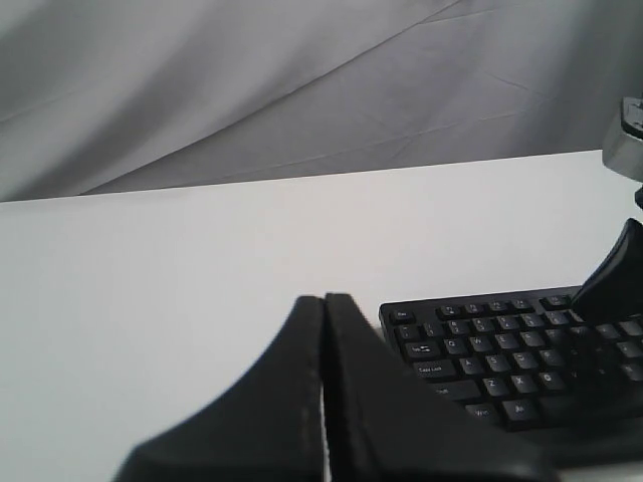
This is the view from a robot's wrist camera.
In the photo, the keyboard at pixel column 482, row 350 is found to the right of the gripper.
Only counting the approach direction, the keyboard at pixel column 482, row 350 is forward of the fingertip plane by 19 cm.
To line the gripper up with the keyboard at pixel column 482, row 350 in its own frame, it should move 11 cm right and 14 cm down.
